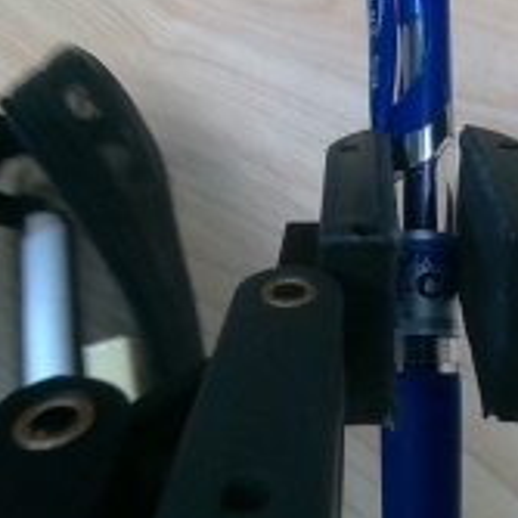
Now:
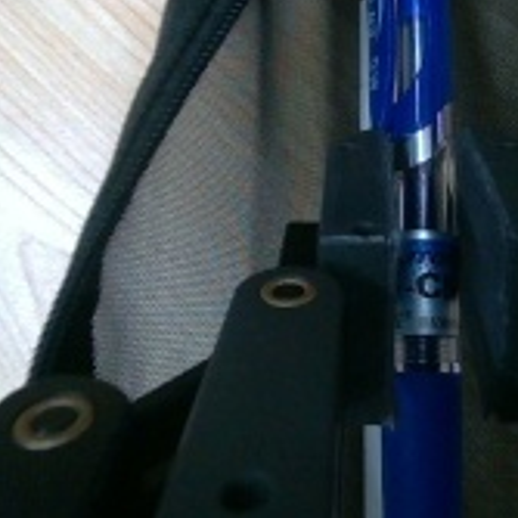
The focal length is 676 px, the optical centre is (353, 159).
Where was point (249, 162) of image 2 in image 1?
out of view
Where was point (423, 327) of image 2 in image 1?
moved
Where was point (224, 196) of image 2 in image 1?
out of view
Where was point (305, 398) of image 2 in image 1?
on the gripper
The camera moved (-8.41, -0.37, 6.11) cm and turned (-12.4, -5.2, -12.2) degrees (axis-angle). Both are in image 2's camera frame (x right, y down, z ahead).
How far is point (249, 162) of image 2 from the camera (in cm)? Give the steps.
In image 1: out of view, so can't triangulate
Estimated depth ≈ 15.8 cm
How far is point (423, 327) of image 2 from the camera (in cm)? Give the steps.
In image 1: it moved, so can't triangulate
Estimated depth ≈ 9.9 cm
